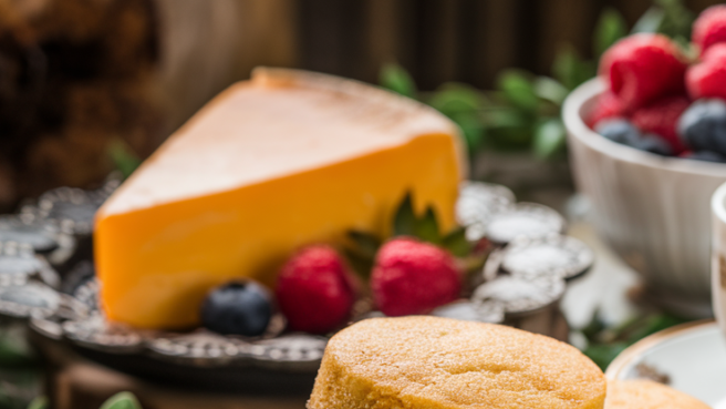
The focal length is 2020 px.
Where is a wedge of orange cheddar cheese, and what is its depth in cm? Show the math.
Position in the image: (268, 188)
Endpoints: (97, 263), (437, 113)
Apparent size = sqrt((437 - 97)^2 + (263 - 113)^2) = 372 px
Actual size: about 13.1 cm
Depth = focal length * actual size / apparent size = 2020 * 13.1 / 372 = 71.1 cm
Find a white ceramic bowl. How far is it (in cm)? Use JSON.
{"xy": [682, 194], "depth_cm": 69.9}
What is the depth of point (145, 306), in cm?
67.6
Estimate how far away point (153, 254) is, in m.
0.676
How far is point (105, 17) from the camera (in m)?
0.803
